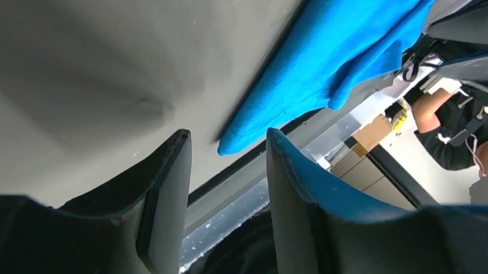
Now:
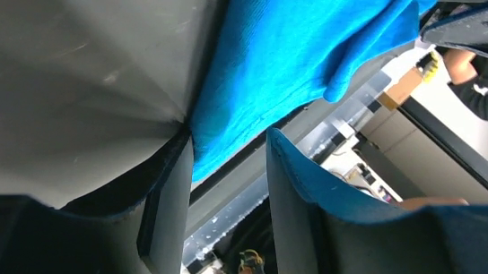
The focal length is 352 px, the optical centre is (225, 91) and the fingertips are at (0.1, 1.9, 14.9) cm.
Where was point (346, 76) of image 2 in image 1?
[346, 89]
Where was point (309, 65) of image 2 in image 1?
[325, 74]
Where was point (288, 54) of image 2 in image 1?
[316, 60]
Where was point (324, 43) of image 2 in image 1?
[338, 57]
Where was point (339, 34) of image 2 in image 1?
[349, 52]
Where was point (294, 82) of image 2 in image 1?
[313, 86]
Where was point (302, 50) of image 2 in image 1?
[324, 60]
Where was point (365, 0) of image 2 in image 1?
[371, 28]
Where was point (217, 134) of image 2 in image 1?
[255, 115]
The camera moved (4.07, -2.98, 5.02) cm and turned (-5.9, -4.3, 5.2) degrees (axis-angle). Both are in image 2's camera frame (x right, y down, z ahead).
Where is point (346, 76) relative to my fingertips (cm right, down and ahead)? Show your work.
Same point in image 1: (346, 89)
Lens distortion: small
With the camera's turn undone = (346, 89) rotated by (5.9, 4.3, -5.2) degrees = (375, 39)
Disparity in y = 39 - 76 = -37 px
Pixels from centre = 39 - 91 = -52 px
Depth = (focal length * move down - pixels from centre * move ahead) / disparity = (352 * (-2.98) - (-52) * 5.02) / (-37) = (-1048.96 - (-261.04)) / (-37) = -787.92 / (-37) = 21.3 cm
Right of the camera = (x - centre x) * depth / focal length = (346 - 225) * 21.3 / 352 = 7.3 cm
Down from the camera = (y - centre y) * depth / focal length = (76 - 91) * 21.3 / 352 = -0.9 cm
Offset = (right, down, depth) - fingertips = (7.3, -0.9, 21.3) - (0.1, 1.9, 14.9) = (7.2, -2.8, 6.4) cm
If I closed now, would that point be between the fingertips? no
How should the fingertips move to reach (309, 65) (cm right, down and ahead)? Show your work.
Same point in image 1: (325, 74)
Lens distortion: small
With the camera's turn undone = (325, 74) rotated by (5.9, 4.3, -5.2) degrees = (352, 26)
Disparity in x = 352 - 309 = 43 px
Pixels from centre = 352 - 225 = 127 px
Depth = (focal length * move right - pixels from centre * move ahead) / disparity = (352 * 4.07 - 127 * 5.02) / 43 = (1432.64 - 637.54) / 43 = 795.1 / 43 = 18.5 cm
Right of the camera = (x - centre x) * depth / focal length = (309 - 225) * 18.5 / 352 = 4.4 cm
Down from the camera = (y - centre y) * depth / focal length = (65 - 91) * 18.5 / 352 = -1.4 cm
Offset = (right, down, depth) - fingertips = (4.4, -1.4, 18.5) - (0.1, 1.9, 14.9) = (4.3, -3.3, 3.6) cm
If I closed now, would that point be between the fingertips? no
